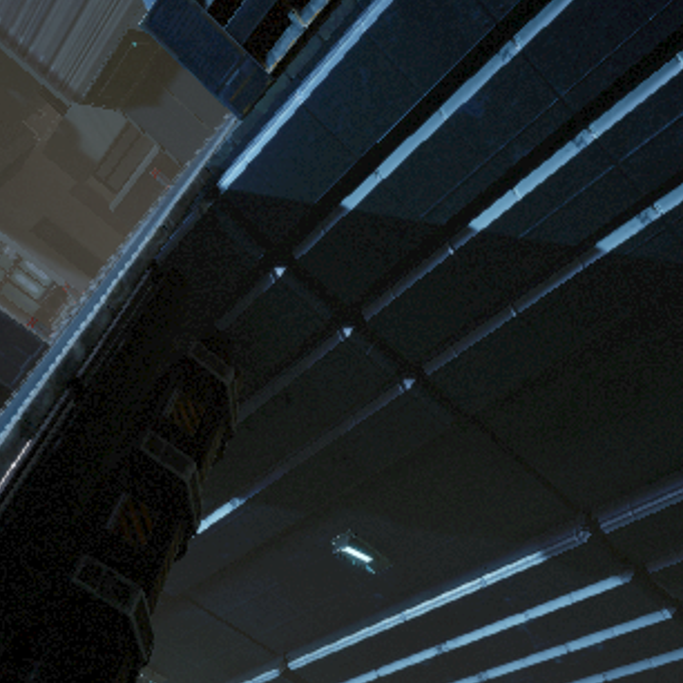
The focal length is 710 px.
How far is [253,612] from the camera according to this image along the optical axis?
439 inches

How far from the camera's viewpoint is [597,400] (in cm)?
781

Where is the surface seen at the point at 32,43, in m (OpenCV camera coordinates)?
(-7.45, -7.05, 17.62)

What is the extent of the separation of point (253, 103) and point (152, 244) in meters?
1.76

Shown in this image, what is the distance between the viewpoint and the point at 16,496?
4848 mm

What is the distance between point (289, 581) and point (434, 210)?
6.41m

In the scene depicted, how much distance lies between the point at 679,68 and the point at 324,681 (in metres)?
10.3

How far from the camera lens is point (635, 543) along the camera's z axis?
8678 millimetres

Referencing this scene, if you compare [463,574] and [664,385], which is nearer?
[664,385]

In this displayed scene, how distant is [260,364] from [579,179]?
3.70 metres

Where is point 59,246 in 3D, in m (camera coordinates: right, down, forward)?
(-9.59, -3.11, 24.21)

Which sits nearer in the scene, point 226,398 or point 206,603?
point 226,398

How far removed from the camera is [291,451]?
28.6 feet

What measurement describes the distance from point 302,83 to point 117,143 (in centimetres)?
1785

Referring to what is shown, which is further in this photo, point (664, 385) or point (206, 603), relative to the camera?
point (206, 603)

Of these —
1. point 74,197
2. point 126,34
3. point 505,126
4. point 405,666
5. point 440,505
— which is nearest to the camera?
point 505,126

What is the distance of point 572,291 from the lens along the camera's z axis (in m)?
6.87

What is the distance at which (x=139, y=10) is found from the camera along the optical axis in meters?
16.9

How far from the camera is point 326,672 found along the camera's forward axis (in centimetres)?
1151

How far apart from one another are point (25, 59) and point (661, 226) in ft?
54.4

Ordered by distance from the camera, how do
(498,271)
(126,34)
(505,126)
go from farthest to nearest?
(126,34) → (498,271) → (505,126)

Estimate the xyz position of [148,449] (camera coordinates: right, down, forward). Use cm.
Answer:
(-163, 93, 587)

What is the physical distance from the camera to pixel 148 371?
6.39m
